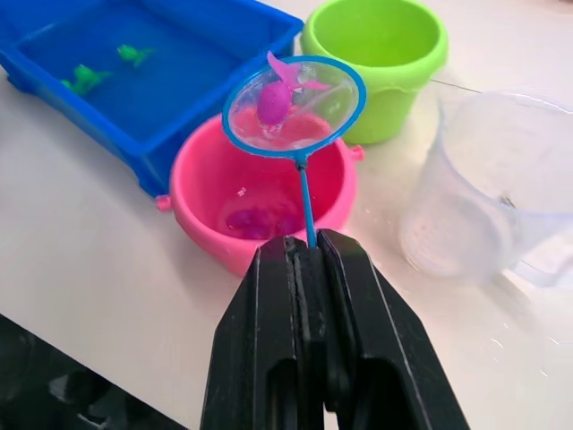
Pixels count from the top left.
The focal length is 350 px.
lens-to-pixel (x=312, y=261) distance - 7.6 centimeters
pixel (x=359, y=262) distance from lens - 7.0 centimeters
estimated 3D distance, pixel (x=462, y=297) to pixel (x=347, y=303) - 25.1 centimeters
